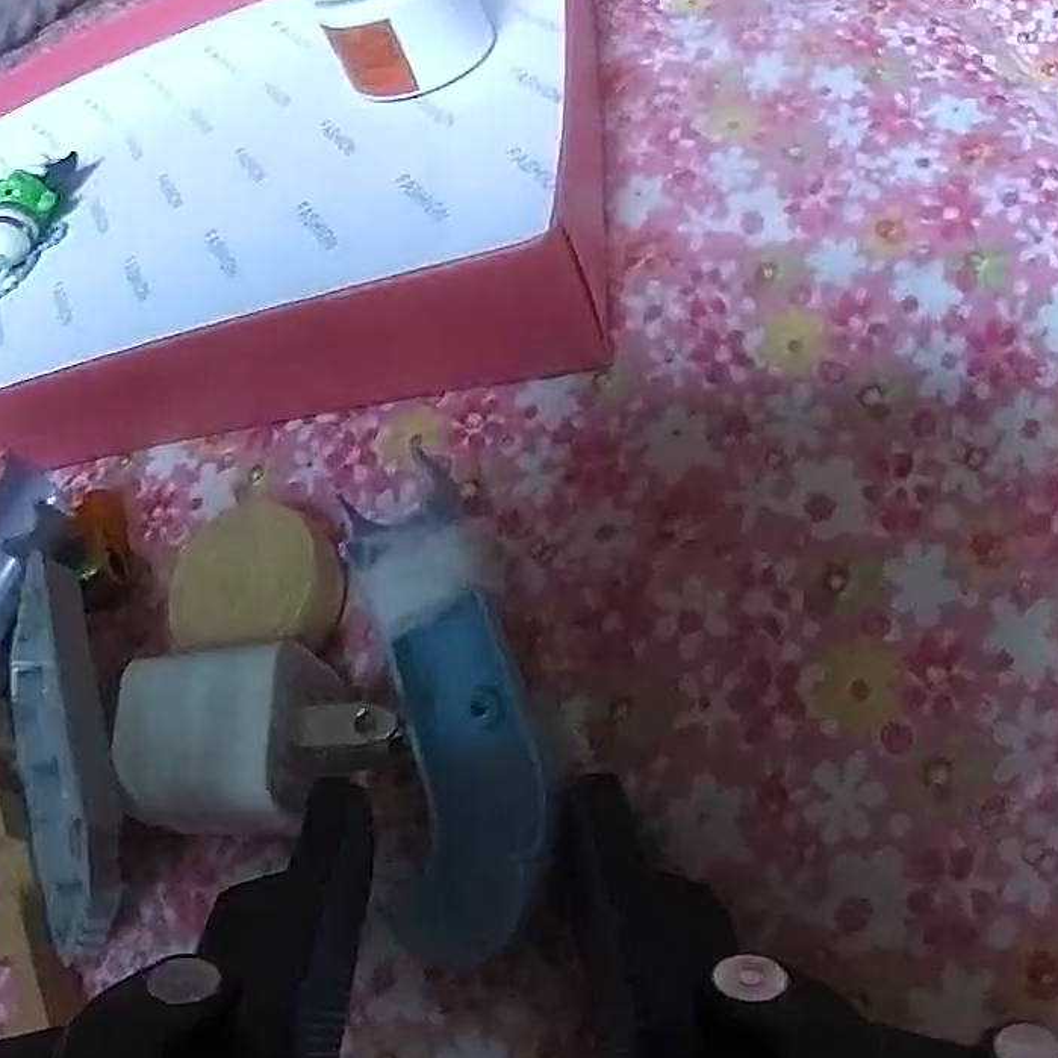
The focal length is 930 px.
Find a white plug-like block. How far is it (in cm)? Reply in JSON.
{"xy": [206, 727], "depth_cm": 12.7}
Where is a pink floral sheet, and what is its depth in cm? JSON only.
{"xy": [1046, 556], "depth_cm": 11.2}
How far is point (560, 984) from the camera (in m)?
0.12
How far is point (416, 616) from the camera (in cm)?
13.3
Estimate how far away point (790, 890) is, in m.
0.11
